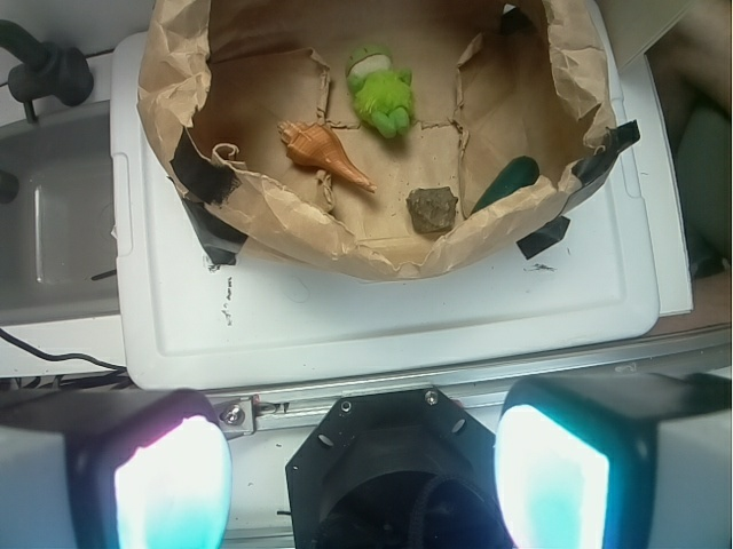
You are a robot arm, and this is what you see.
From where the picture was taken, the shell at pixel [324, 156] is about 0.263 meters away.
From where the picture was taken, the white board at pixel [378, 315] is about 0.285 meters away.
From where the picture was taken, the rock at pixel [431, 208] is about 0.273 meters away.
